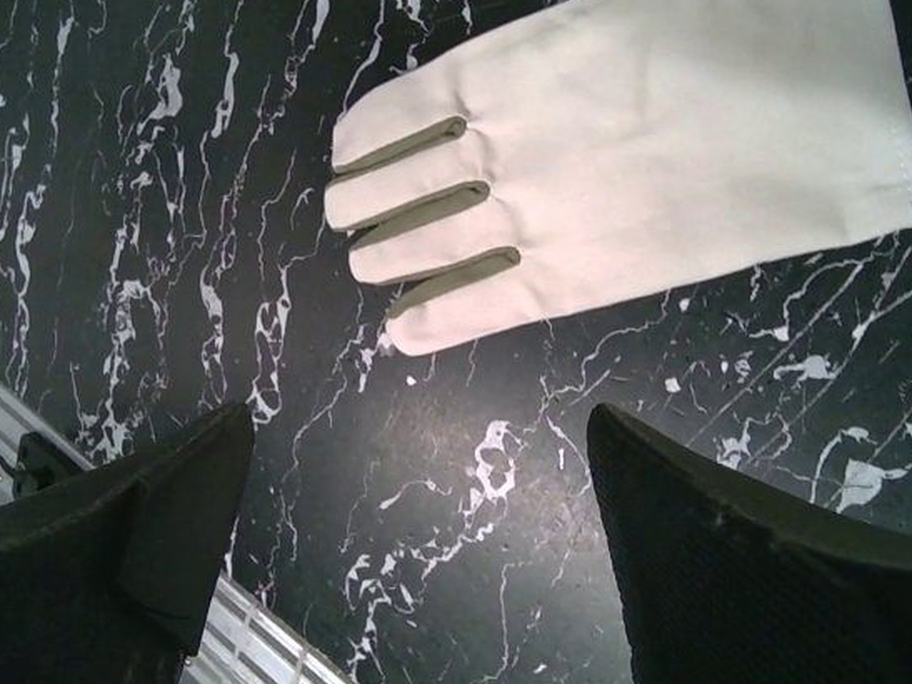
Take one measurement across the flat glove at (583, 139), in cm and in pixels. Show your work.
True size ~ 25.7 cm
Opposite edges: (326, 206), (901, 58)
Size in the image = sqrt((901 - 326)**2 + (206 - 58)**2) = 594 px
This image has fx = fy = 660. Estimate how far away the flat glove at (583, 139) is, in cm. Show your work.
Distance = focal length * true size / size in the image = 660 * 25.7 / 594 = 28.6 cm
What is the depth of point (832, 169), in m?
0.243
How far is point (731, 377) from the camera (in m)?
0.278
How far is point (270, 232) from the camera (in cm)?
39.8
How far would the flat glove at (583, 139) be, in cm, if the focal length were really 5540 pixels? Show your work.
Distance = focal length * true size / size in the image = 5540 * 25.7 / 594 = 239.7 cm
